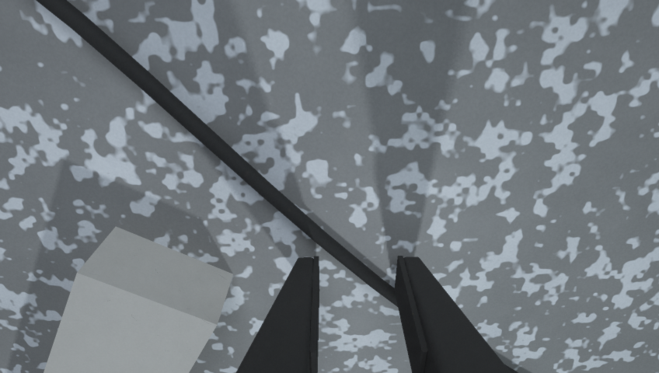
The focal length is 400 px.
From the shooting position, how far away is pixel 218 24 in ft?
0.33

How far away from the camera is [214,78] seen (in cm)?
10.8

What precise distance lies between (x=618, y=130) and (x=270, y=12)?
10.4 cm

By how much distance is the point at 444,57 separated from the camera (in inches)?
4.17

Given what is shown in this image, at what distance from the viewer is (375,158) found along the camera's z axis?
120 mm

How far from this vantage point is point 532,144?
0.12m

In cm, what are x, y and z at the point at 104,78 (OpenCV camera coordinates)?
(-6.1, -2.9, 10.8)

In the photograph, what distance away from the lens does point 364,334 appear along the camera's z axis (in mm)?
155

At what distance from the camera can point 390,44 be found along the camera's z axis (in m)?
0.10

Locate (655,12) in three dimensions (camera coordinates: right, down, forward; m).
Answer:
(0.083, -0.044, 0.101)

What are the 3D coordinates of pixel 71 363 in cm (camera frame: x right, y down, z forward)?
(-8.3, 5.7, 12.8)

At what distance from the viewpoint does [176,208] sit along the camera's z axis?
0.13 meters

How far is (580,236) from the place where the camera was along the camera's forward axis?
0.13 meters

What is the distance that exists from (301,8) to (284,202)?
0.06m

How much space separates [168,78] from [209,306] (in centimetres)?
6.9
